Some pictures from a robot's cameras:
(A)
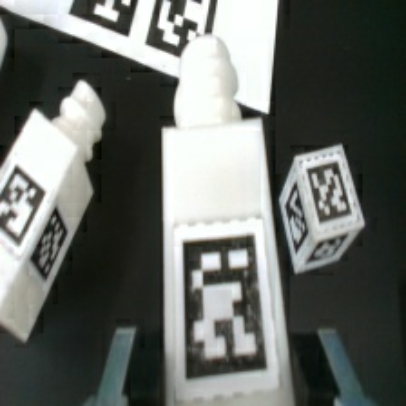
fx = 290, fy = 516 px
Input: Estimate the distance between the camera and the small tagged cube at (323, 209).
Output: 0.159 m
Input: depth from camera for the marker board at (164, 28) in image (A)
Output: 0.222 m
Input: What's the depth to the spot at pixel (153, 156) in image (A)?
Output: 0.192 m
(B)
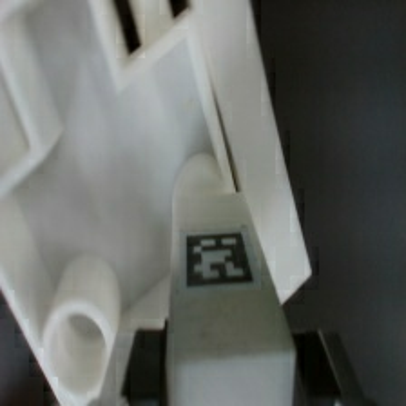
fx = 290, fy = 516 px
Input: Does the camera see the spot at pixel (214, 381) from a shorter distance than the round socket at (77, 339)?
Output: yes
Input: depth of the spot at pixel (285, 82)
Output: 0.155 m
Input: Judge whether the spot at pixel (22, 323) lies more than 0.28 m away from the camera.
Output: no
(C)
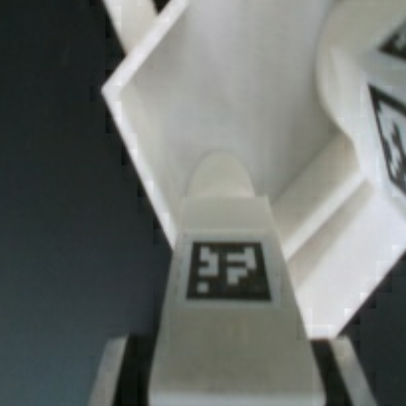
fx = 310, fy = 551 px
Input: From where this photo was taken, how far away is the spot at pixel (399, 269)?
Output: 0.159 m
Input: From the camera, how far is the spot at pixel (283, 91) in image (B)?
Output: 0.156 m
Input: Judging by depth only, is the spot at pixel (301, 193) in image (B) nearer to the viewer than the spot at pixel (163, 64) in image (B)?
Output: no
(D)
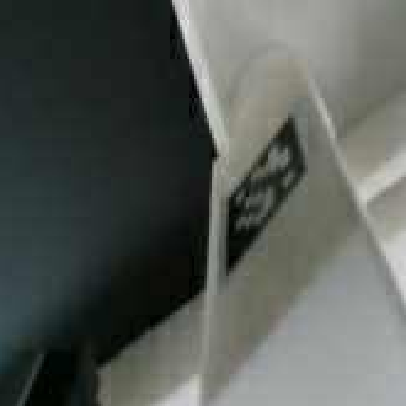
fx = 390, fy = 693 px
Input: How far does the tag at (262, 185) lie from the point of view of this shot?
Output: 0.086 m
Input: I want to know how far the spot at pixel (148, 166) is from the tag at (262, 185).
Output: 0.071 m
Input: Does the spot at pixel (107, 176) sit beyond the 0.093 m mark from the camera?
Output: yes
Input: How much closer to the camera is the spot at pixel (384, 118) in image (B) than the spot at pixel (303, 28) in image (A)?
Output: 0.066 m
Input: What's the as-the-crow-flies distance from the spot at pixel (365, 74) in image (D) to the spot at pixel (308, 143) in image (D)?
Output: 0.069 m
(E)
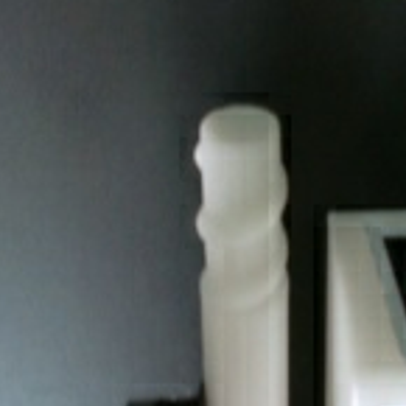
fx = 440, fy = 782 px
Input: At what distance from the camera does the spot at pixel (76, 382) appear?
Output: 0.102 m
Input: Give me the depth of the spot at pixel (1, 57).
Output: 0.087 m
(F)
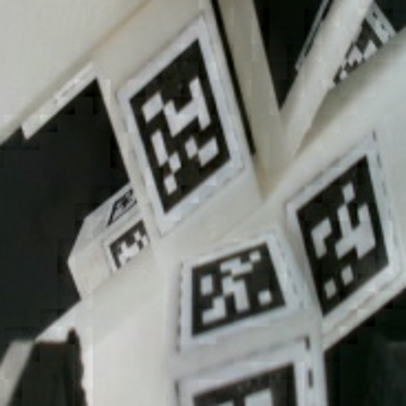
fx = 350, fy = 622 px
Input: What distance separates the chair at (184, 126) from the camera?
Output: 0.091 m
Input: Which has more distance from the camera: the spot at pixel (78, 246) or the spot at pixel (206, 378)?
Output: the spot at pixel (78, 246)
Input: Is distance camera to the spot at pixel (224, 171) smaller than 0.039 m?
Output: no
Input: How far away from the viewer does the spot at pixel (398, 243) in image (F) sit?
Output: 0.096 m
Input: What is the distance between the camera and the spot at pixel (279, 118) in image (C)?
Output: 0.143 m
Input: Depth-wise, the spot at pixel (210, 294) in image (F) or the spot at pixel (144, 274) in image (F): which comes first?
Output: the spot at pixel (210, 294) in image (F)
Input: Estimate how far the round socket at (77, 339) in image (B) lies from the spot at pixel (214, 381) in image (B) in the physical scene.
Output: 0.115 m
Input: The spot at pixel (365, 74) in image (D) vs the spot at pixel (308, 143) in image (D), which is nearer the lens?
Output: the spot at pixel (308, 143) in image (D)
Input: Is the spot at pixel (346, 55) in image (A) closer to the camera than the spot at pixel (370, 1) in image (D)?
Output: no
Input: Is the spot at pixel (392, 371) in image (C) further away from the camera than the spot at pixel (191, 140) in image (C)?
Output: yes
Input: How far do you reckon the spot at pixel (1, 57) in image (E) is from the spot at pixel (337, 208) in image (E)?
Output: 0.066 m
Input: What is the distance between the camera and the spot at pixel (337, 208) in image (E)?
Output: 0.086 m
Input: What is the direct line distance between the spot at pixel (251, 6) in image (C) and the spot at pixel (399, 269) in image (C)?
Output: 0.105 m
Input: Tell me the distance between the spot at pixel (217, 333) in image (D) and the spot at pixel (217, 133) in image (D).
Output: 0.051 m
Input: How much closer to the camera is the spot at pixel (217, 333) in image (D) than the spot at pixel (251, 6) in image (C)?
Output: 0.062 m
